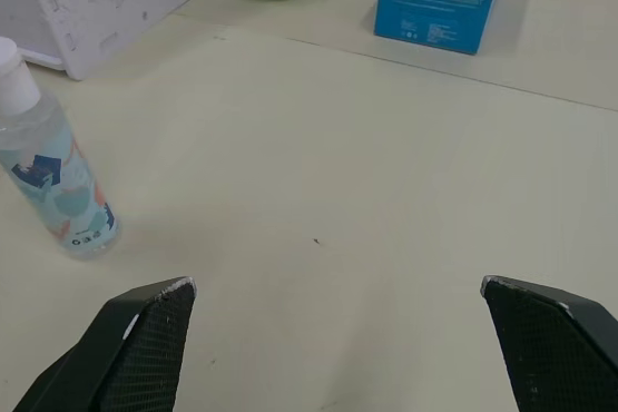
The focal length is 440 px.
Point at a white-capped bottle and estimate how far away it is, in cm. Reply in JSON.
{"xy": [20, 120], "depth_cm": 15.9}
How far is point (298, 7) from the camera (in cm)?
38.3
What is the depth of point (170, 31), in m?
0.361
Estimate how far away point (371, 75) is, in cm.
31.9
